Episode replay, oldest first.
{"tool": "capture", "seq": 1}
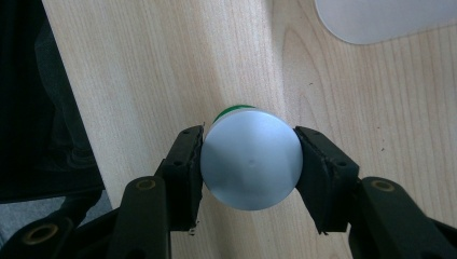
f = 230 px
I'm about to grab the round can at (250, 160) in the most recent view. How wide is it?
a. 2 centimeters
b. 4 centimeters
b
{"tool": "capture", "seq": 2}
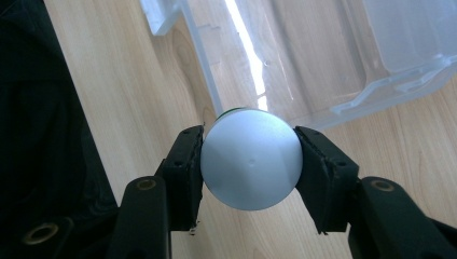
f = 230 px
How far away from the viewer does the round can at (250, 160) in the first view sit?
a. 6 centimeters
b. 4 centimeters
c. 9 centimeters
c
